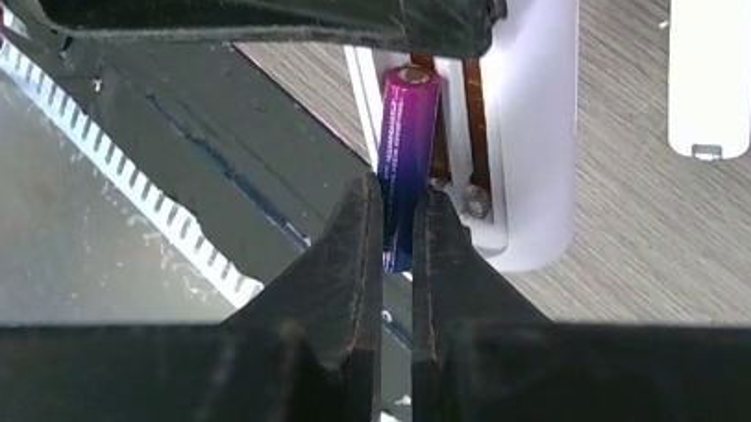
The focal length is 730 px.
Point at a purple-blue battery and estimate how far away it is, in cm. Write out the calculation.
Location: (409, 86)
Endpoints: (393, 271), (414, 65)
Size in pixels = sqrt((414 - 393)**2 + (271 - 65)**2) = 207 px
Physical size ~ 4.0 cm
Depth = focal length * physical size / size in pixels = 730 * 4.0 / 207 = 14.1 cm
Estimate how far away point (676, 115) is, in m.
0.255
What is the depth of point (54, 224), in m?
0.459
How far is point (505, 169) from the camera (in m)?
0.132
